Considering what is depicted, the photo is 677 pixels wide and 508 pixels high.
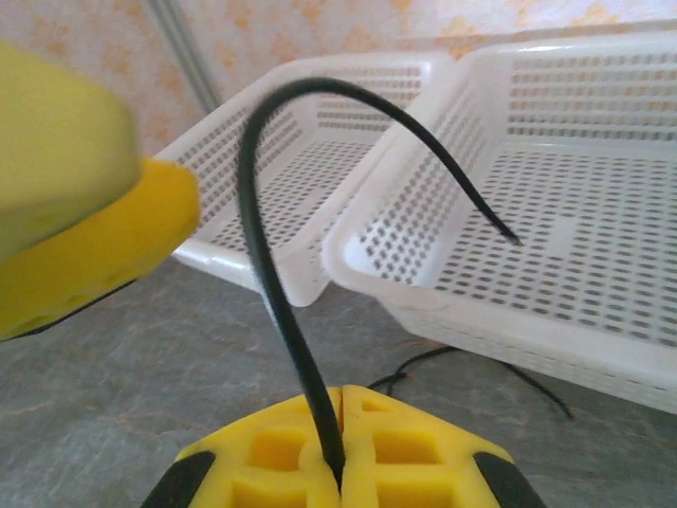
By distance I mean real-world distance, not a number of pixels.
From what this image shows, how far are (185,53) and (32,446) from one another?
648mm

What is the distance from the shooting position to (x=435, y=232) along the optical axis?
37.9cm

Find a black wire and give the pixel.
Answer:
[264, 243]

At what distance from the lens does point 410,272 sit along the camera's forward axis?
1.148 feet

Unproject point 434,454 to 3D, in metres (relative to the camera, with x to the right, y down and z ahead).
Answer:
(0.015, 0.034, 0.068)

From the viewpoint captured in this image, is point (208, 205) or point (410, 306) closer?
point (410, 306)

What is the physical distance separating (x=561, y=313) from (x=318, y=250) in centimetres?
18.7

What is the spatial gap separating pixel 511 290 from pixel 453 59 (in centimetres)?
26.4

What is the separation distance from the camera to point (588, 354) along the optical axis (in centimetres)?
18.3

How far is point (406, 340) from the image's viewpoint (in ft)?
1.098

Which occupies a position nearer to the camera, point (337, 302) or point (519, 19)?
point (337, 302)

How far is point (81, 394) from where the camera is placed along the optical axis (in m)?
0.383

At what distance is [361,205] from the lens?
0.303m

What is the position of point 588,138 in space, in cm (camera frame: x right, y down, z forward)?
(25.7, -11.8, 42.9)

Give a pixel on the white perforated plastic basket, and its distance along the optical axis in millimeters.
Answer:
(592, 318), 298 millimeters

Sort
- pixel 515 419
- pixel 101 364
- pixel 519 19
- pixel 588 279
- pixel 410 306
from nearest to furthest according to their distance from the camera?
pixel 410 306 → pixel 515 419 → pixel 588 279 → pixel 101 364 → pixel 519 19

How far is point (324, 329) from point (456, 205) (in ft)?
0.582

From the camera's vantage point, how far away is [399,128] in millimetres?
365

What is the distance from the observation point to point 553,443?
254 millimetres
